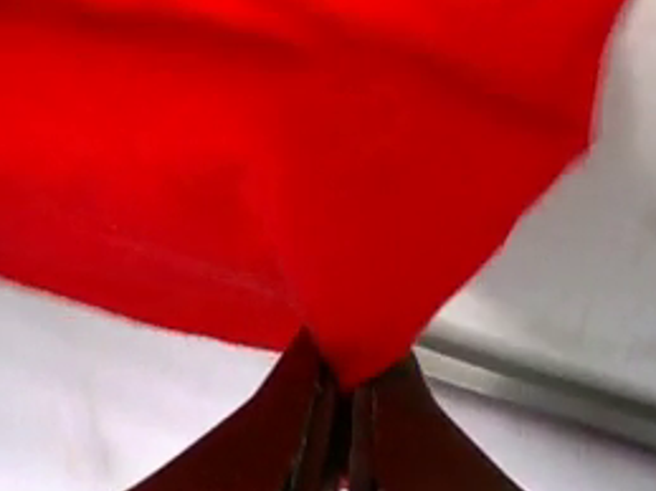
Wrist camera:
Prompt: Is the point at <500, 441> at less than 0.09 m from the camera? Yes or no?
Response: No.

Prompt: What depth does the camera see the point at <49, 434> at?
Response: Around 0.293 m.

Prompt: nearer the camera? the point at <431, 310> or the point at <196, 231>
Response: The point at <431, 310>.

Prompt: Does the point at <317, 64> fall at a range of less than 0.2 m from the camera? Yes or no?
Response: Yes.

